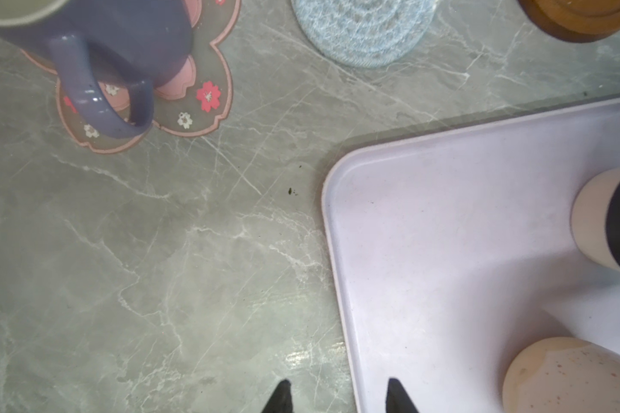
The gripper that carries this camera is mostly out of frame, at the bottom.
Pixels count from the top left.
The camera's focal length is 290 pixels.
Up or down, in the image from the gripper's camera, to point the fingers at the round grey-white spiral coaster at <365, 20>? Tell me briefly.
Up from the camera's view.
depth of the round grey-white spiral coaster at <365, 20>
No need to be exact. Tell me briefly.
Somewhere near 196 mm.
How far past the fingertips, in the pointing direction, is the pink flower-shaped coaster at <194, 99>? No need to be exact. Tell me briefly.
Around 159 mm to go.
What up/down adjustment of the end effector, in its own frame, centers it on the pink flower-shaped coaster at <194, 99>? No need to be exact. Answer in a sentence.
Shift 75 mm up to line up.
If I wanted my jaws lined up with the lavender mug at <111, 31>, how far would I slide sideways? No need to be exact. Answer in a sentence.
It comes to 106 mm left.
